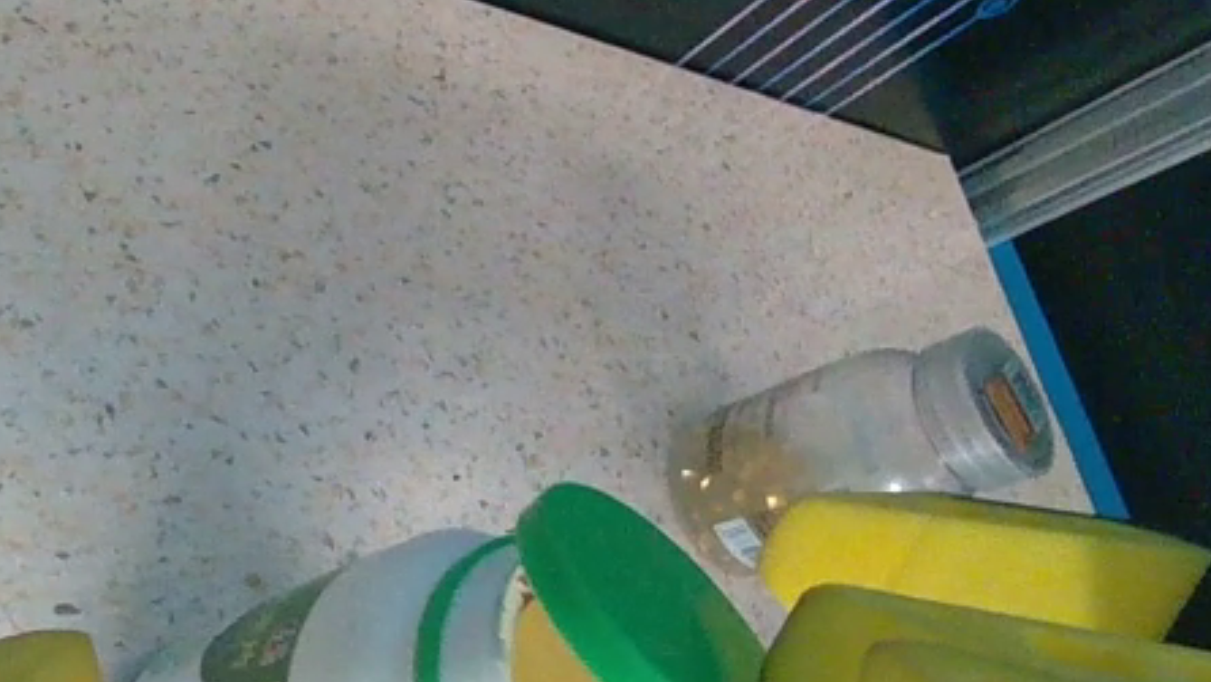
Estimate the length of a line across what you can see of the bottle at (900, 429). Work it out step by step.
Real size ~ 10.0 cm
Edge pixels: (678, 502), (1034, 386)
Size in the image = sqrt((1034 - 678)**2 + (502 - 386)**2) = 374 px
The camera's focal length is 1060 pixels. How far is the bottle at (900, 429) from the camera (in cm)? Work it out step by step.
Distance = focal length * real size / size in the image = 1060 * 10.0 / 374 = 28.3 cm
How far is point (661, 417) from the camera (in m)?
0.328
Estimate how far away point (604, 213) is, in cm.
35.3
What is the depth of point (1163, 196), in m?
0.549
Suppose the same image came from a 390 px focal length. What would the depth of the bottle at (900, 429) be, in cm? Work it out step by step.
Distance = focal length * real size / size in the image = 390 * 10.0 / 374 = 10.4 cm
